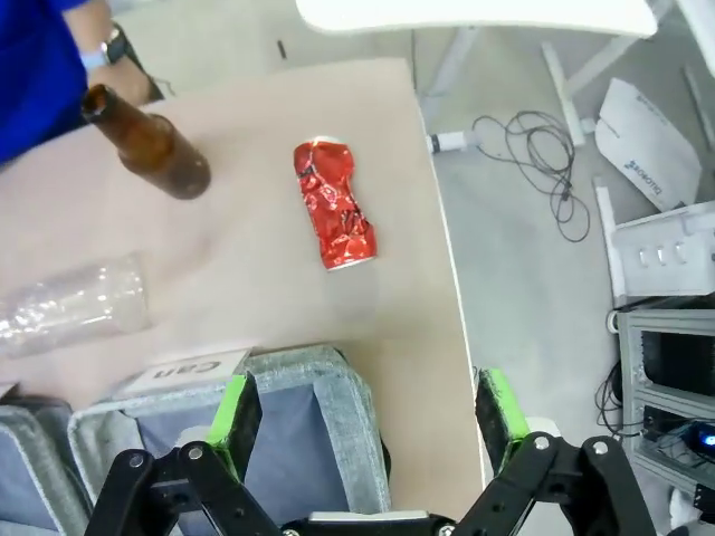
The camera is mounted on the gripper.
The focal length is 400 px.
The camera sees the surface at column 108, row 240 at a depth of 38.7cm.
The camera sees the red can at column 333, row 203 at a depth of 36.4cm.
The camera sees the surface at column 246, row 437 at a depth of 11.4cm.
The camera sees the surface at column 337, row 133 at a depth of 40.7cm.
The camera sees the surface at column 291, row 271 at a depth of 39.8cm.
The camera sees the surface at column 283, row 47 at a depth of 125.9cm.
